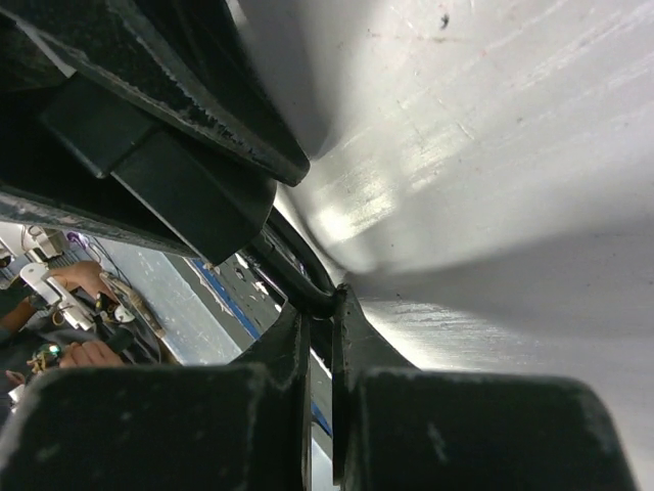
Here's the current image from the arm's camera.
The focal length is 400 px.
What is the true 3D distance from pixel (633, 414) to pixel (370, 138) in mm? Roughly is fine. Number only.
88
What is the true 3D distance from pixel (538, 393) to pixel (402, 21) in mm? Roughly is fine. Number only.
69
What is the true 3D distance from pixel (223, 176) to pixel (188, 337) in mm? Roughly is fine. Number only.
390
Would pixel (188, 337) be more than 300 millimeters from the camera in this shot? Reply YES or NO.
YES
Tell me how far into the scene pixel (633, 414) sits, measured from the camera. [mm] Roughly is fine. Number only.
90
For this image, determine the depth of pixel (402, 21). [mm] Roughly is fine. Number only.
75
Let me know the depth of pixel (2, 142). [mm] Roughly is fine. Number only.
77
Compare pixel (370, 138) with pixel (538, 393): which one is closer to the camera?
pixel (538, 393)
